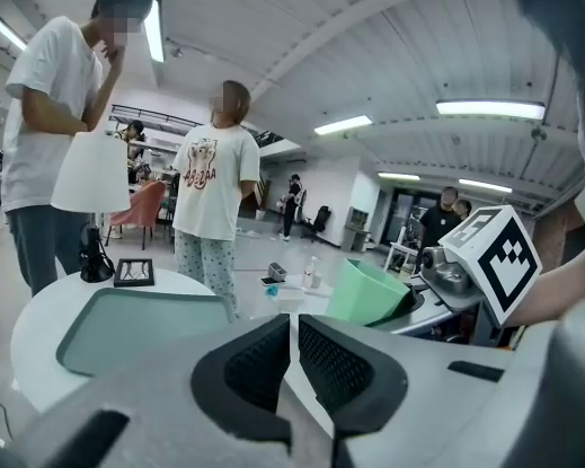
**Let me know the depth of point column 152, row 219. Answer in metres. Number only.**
1.81

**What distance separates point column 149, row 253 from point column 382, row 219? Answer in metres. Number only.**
6.04

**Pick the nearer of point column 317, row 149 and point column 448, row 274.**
point column 448, row 274

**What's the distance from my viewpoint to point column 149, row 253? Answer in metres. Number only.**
1.72

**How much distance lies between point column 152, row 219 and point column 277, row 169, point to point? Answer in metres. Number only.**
4.91

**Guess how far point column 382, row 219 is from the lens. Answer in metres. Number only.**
5.33

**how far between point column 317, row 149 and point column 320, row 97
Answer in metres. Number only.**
2.39

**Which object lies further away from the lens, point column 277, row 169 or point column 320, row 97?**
point column 277, row 169

